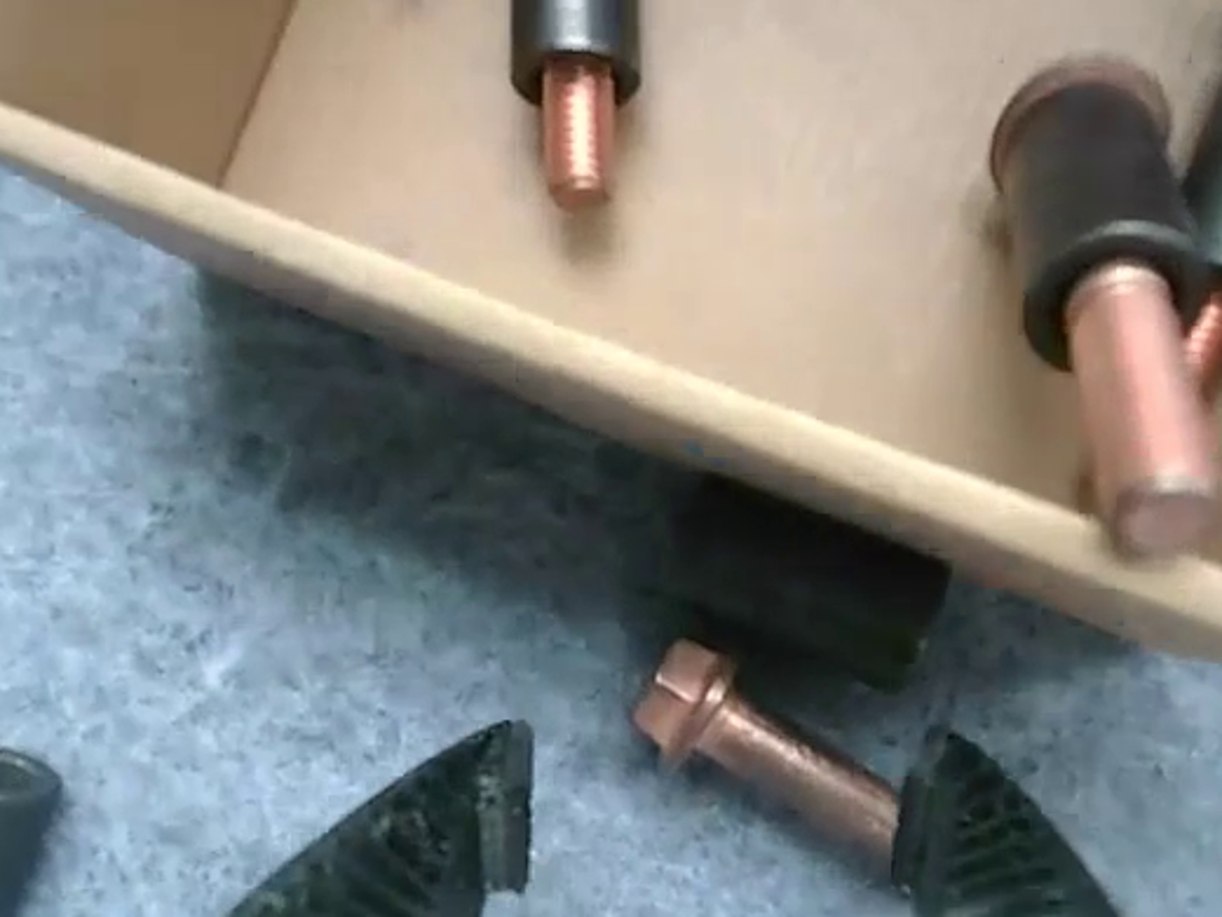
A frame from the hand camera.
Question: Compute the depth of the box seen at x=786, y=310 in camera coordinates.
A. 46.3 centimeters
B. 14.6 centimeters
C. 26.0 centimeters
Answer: B

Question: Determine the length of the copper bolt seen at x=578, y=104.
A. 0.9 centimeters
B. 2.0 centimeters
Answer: B

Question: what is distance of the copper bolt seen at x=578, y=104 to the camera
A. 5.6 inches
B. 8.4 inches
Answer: A

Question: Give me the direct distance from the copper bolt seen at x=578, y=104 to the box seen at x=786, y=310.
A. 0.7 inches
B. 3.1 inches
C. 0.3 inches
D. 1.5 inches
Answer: D

